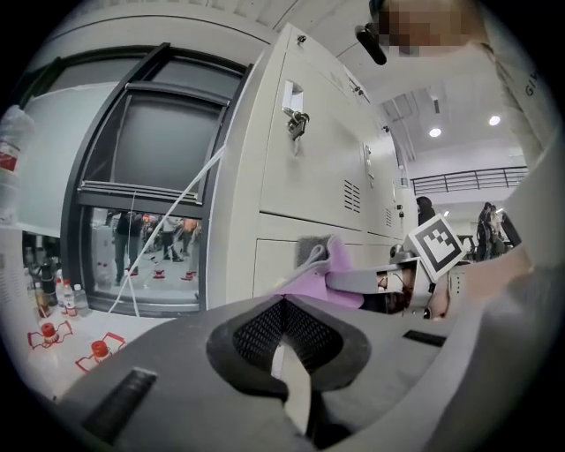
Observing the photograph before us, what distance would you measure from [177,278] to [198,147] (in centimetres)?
92.1

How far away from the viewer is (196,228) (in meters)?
0.78

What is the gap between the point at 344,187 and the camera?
25.3cm

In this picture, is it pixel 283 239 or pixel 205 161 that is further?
pixel 205 161

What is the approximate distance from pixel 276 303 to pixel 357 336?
0.199 ft

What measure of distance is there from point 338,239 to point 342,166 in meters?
0.16

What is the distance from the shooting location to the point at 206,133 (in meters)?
0.77

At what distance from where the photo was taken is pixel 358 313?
6.4cm

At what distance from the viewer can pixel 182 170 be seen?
0.69 m

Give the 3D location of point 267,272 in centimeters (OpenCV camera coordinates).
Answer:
(-1.8, 5.7, 15.6)

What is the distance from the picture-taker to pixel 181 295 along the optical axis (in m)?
0.73

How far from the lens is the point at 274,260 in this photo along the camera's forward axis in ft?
0.53

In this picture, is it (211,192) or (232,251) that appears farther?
(211,192)

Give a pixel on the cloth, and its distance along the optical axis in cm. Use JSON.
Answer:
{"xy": [331, 265], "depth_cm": 20.1}

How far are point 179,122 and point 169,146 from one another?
0.716 feet

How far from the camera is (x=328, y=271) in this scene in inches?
7.79

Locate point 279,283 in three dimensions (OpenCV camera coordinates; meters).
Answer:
(-0.005, 0.075, 0.165)

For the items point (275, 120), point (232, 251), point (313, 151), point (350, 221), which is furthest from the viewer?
point (350, 221)
